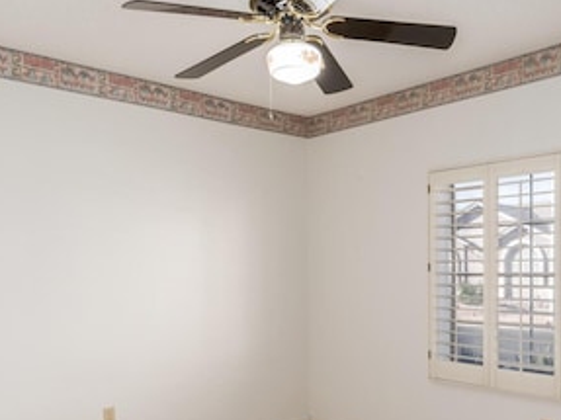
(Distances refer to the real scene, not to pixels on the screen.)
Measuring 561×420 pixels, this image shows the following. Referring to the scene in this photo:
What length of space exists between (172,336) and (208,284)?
1.51ft

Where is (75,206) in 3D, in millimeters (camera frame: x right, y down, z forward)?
(-1264, -11, 3806)

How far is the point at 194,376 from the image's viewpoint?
4.23 meters

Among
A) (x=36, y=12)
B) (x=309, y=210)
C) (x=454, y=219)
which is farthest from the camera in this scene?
(x=309, y=210)

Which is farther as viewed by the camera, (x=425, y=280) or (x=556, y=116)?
(x=425, y=280)

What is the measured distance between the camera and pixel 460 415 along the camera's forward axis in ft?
12.0

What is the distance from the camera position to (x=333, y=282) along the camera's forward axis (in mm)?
4701

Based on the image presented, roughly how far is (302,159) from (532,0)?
2514 mm

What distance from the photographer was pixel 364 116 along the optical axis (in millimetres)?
4516

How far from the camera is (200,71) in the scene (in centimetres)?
278

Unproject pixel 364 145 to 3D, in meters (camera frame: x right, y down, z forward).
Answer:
(0.66, -0.48, 4.50)

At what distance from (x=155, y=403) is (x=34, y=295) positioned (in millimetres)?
1094

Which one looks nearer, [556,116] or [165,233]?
[556,116]

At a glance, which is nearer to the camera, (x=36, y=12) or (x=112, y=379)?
(x=36, y=12)

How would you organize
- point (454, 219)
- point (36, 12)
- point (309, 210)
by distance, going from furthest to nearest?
1. point (309, 210)
2. point (454, 219)
3. point (36, 12)

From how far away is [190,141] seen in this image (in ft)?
14.3

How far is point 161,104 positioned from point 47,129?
79cm

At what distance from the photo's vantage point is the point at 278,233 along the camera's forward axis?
189 inches

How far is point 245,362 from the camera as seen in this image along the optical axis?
14.8 ft

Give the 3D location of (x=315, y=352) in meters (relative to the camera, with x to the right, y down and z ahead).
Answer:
(0.30, 1.20, 4.82)

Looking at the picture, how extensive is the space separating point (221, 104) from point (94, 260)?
1.50 meters

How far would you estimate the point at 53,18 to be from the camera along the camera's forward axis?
10.4 ft

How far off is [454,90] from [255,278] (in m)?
2.04
